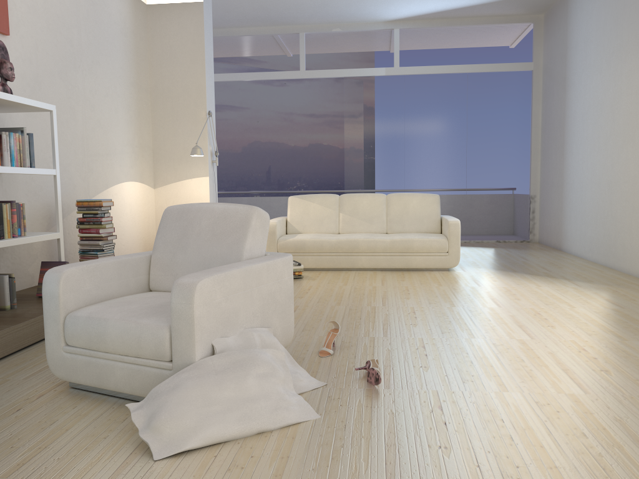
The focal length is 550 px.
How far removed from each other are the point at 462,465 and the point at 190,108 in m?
5.85

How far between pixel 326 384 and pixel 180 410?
0.82m

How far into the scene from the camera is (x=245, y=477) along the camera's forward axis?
5.89 ft

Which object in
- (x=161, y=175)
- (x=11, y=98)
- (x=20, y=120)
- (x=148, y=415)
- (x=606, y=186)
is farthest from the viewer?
(x=161, y=175)

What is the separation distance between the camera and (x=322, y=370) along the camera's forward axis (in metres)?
2.83

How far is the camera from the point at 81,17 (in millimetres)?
5250

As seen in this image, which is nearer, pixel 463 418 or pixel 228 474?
pixel 228 474

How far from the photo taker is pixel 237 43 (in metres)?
9.82

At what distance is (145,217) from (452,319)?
4187 mm

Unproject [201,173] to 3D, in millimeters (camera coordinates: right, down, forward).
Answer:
(-1455, -822, 6846)

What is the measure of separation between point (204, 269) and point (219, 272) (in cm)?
51

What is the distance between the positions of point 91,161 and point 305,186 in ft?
32.5

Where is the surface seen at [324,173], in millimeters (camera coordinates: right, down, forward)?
(131, -1855, 15450)

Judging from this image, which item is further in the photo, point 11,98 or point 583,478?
point 11,98

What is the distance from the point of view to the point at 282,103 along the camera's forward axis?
574 inches

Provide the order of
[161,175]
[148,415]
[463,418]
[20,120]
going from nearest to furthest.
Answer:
[148,415], [463,418], [20,120], [161,175]

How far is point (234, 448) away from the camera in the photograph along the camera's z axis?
78.8 inches

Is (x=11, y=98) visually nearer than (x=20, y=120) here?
Yes

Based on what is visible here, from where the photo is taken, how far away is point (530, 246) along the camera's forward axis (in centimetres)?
840

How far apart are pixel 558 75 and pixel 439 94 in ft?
5.97

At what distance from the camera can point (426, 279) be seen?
18.3 feet

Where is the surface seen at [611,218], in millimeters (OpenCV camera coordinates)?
(3235, -232, 6137)

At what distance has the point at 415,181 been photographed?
913 cm
